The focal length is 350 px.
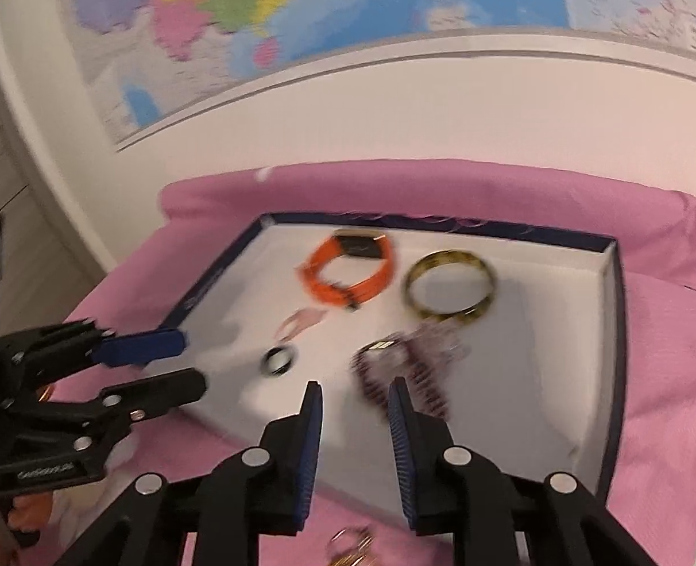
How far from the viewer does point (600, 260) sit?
185mm

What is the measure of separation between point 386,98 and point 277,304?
0.198 meters

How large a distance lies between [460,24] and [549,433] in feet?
0.883

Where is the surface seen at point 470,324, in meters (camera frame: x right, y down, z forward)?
(0.073, 0.024, 0.199)

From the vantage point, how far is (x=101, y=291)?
0.410 metres

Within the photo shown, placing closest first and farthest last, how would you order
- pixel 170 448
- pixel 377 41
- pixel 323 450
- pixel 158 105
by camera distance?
pixel 323 450 → pixel 170 448 → pixel 377 41 → pixel 158 105

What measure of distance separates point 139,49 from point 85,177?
666 mm

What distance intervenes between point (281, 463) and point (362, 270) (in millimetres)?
197

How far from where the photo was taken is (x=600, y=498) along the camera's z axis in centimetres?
8.9

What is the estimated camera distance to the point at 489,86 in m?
0.223

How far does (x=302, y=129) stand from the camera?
0.346m

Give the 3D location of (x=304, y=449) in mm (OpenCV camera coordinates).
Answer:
(-11, 42, 82)

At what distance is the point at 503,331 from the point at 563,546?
15.5 centimetres

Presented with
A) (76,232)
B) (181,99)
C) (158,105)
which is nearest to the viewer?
(181,99)

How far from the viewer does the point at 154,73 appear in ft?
1.261

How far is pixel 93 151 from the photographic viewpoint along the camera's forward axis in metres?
0.666

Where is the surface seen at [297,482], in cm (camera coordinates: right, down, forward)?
(-1.2, 4.5, 7.1)

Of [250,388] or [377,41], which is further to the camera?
[377,41]

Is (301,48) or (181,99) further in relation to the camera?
(181,99)

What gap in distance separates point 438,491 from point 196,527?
0.056 m

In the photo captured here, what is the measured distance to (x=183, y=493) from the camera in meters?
0.066

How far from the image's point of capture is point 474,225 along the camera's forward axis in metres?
0.224

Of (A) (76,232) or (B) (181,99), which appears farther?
(A) (76,232)
